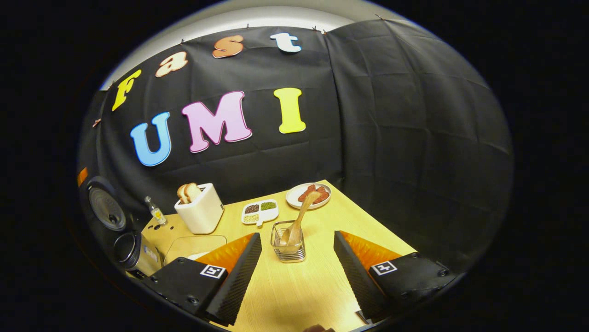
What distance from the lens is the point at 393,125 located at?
720mm

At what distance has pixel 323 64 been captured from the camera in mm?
813

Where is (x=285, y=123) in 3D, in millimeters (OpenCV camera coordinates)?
(-58, -307, 825)

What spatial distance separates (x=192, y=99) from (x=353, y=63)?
107.7 centimetres

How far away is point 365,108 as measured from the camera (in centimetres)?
82.0

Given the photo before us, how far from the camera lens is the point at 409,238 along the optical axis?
0.74 meters

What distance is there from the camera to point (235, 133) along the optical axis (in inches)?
28.44

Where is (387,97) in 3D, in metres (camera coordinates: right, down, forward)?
(0.570, -0.505, 0.682)

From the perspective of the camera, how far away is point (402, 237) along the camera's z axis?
79.2 cm

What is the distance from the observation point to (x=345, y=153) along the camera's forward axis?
3.388 ft

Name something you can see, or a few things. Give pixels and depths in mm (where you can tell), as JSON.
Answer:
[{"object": "chopstick holder", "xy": [288, 241], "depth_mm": 319}, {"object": "meat plate", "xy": [294, 197], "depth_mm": 668}, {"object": "small bottle", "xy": [156, 212]}]

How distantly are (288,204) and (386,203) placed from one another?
0.73 m

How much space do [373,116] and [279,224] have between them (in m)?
0.88

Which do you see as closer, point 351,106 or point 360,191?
point 351,106

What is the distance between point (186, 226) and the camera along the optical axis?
1.673 ft

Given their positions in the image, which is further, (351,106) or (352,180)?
(352,180)

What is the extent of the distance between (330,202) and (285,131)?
1.693 feet
